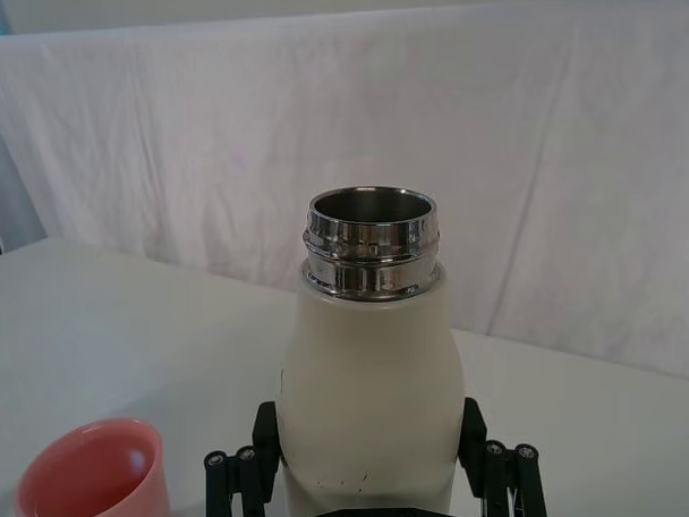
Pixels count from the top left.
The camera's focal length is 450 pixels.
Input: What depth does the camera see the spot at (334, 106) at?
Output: 50.8 centimeters
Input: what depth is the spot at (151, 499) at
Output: 22.7 centimeters
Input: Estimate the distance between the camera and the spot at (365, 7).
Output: 69.2 centimeters
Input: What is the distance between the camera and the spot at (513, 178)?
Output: 44.7 centimeters
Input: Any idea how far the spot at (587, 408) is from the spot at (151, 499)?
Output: 32.8 centimeters
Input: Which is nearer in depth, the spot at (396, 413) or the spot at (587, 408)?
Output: the spot at (396, 413)
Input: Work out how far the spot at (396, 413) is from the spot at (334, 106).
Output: 43.0 centimeters
